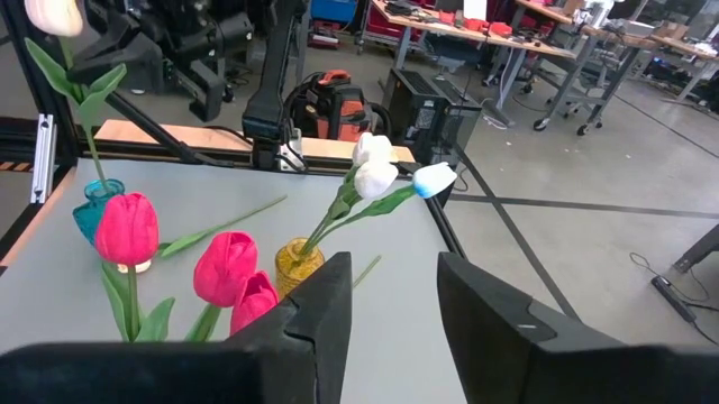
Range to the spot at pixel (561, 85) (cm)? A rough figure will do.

The camera is 349 cm from the spot at pixel (561, 85).

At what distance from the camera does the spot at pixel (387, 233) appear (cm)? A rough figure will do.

The depth is 73 cm.

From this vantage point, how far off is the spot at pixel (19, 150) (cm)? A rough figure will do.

Its depth is about 68 cm.

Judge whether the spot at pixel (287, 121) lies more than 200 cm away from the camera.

No

